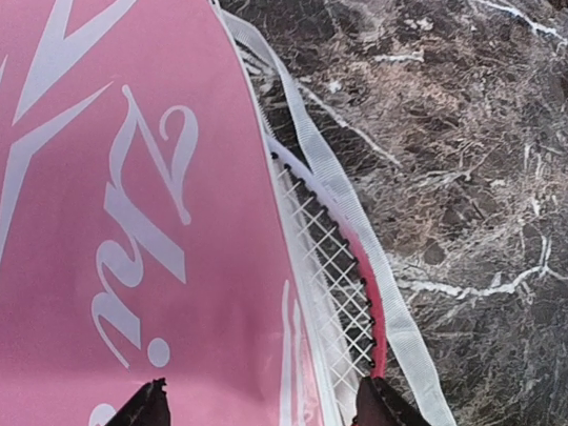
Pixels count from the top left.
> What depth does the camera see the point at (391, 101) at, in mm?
218 mm
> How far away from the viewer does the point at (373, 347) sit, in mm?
187 mm
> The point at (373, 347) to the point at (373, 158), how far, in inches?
4.3 in
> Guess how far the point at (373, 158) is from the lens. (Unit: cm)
20.7 cm
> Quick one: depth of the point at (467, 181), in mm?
222 mm
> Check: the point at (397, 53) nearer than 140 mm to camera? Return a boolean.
false
